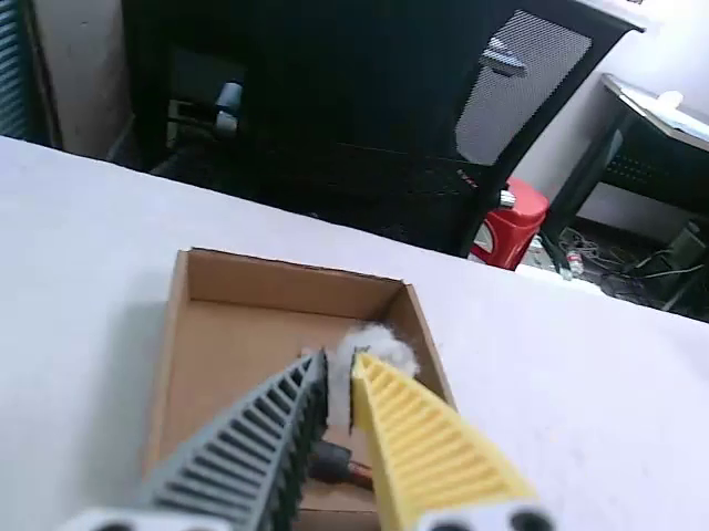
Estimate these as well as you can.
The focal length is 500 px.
<question>Estimate the distance from the camera to the surface at (98, 328). Give it in mm. No need to be exact.</question>
<answer>Along the camera's viewing axis, the surface at (98, 328) is 303 millimetres out.</answer>
<question>How far into the scene is the surface at (461, 434), counting from the camera in mm? No need to be exact.</question>
<answer>From the viewpoint of this photo, the surface at (461, 434) is 99 millimetres away.</answer>
<question>Who's farther from the camera here, the surface at (479, 142) or the surface at (620, 240)?</question>
<answer>Between the surface at (479, 142) and the surface at (620, 240), the one lying at greater depth is the surface at (620, 240).</answer>
<question>How do the surface at (424, 100) and the surface at (643, 283) compare, which is closer to the camera?</question>
<answer>For the surface at (424, 100) versus the surface at (643, 283), closer to the camera is the surface at (424, 100).</answer>
